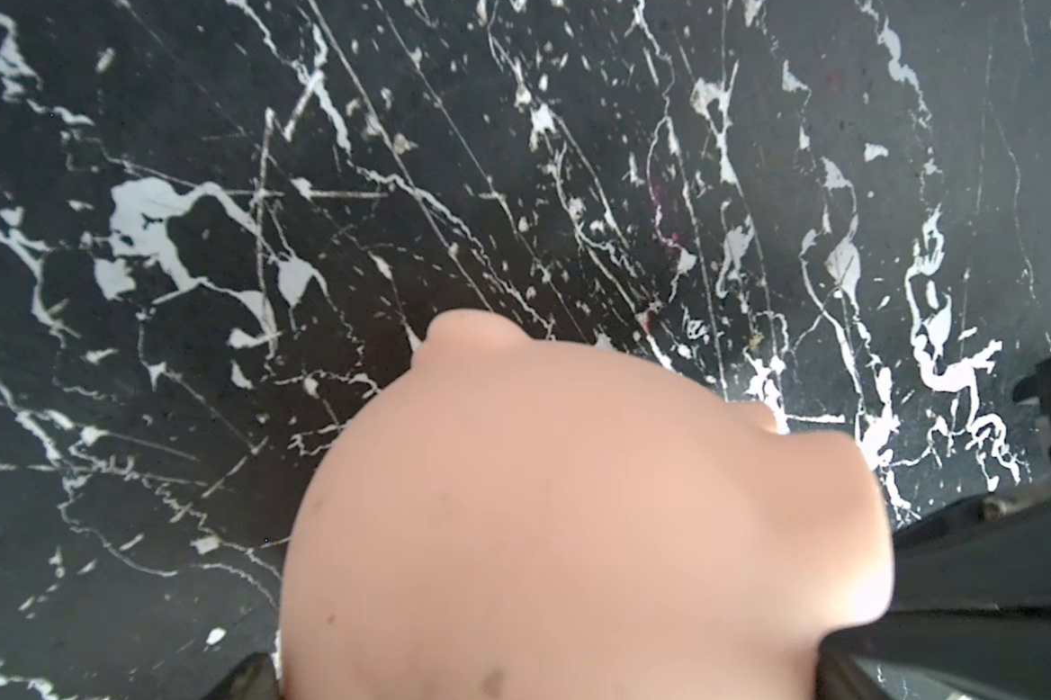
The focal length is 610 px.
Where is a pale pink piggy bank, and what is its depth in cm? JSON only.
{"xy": [577, 564], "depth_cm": 8.4}
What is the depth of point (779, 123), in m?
0.18
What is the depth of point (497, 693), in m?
0.08
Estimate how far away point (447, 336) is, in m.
0.11
